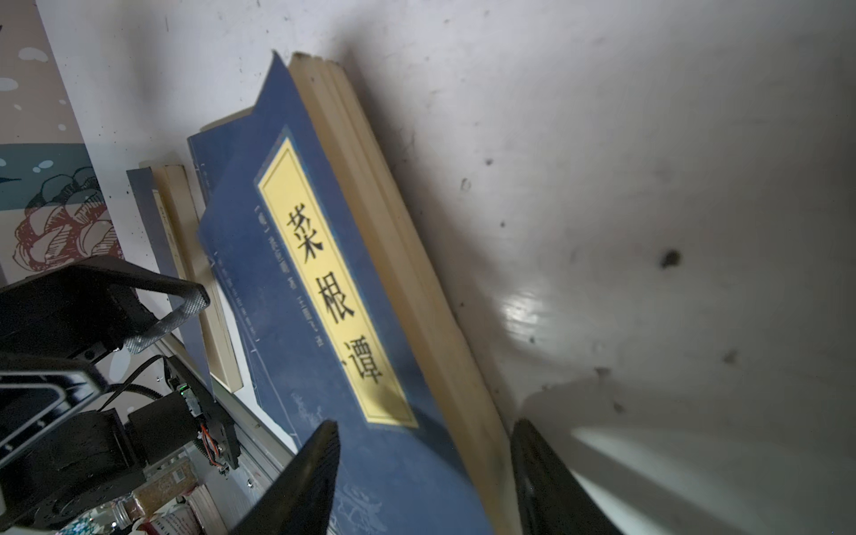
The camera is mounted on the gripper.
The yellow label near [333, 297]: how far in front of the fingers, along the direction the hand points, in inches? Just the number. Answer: 0.9
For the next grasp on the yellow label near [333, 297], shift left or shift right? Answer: left
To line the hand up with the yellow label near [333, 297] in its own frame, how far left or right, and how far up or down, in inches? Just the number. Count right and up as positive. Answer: -1.2, 1.3
